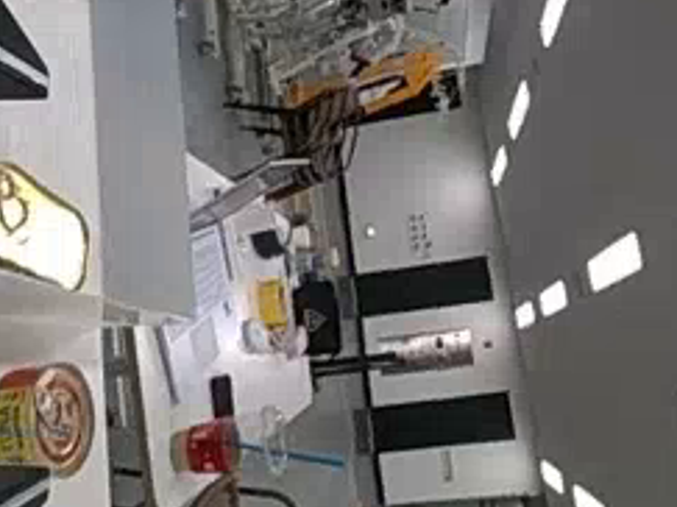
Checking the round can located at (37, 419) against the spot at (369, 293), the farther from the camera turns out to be the spot at (369, 293).
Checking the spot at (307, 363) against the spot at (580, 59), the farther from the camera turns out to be the spot at (580, 59).
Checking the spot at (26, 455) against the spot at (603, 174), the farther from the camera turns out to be the spot at (603, 174).
